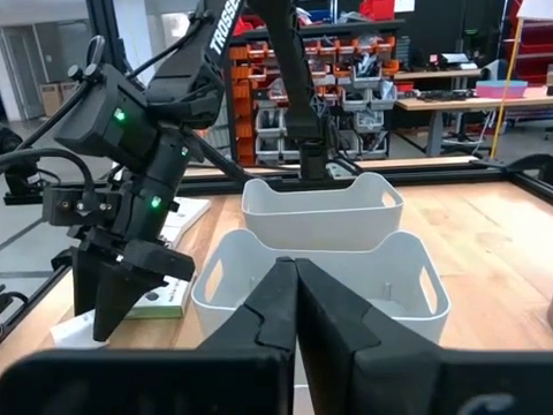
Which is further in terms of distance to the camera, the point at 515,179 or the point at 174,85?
the point at 515,179

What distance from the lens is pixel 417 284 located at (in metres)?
0.366

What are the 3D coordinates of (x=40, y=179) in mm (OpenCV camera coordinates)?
(-493, -59, 752)

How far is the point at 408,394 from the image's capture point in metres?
0.040

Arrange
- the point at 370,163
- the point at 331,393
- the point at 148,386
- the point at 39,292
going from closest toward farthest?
the point at 148,386, the point at 331,393, the point at 39,292, the point at 370,163

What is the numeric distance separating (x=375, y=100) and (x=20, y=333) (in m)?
2.054

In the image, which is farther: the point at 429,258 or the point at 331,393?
the point at 429,258

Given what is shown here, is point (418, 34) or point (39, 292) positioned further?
point (418, 34)

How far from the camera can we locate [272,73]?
2.254m

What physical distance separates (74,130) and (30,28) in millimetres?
5705

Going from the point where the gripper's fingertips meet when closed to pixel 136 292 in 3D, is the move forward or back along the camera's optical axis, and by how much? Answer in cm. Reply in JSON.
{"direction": "forward", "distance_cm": 22.3}

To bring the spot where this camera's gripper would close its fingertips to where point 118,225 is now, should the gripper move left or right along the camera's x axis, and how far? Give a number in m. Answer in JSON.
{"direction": "left", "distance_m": 0.145}

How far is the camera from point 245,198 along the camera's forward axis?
0.486 meters

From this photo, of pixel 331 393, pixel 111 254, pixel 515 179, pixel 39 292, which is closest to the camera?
pixel 331 393

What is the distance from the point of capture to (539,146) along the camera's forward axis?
3.458 m

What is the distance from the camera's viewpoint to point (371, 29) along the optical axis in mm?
2044

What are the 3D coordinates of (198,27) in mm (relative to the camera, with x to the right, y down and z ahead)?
(-83, -191, 392)

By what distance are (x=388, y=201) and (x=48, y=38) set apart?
18.563 feet

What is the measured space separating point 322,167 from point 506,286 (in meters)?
0.381

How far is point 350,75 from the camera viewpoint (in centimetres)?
212.4

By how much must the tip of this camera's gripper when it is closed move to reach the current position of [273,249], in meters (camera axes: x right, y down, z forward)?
(-0.008, 0.026, 0.295)

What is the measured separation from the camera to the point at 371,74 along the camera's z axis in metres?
2.093

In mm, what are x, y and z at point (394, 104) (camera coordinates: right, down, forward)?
(659, -578, 2134)

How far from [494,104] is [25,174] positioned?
7.408 feet

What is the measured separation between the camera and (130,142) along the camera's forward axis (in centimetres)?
32.6

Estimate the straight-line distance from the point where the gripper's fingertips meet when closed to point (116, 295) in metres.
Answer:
0.270

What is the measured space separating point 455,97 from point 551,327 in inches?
87.48
